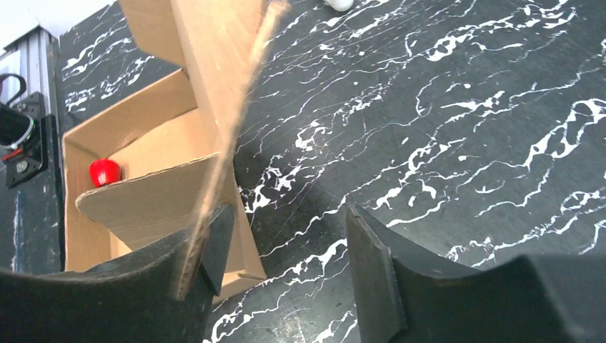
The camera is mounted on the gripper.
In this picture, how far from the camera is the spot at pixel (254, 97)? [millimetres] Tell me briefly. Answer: 424 mm or so.
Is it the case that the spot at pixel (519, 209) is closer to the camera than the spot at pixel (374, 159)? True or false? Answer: True
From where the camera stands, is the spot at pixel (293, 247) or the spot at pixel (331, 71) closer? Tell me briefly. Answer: The spot at pixel (293, 247), I think.
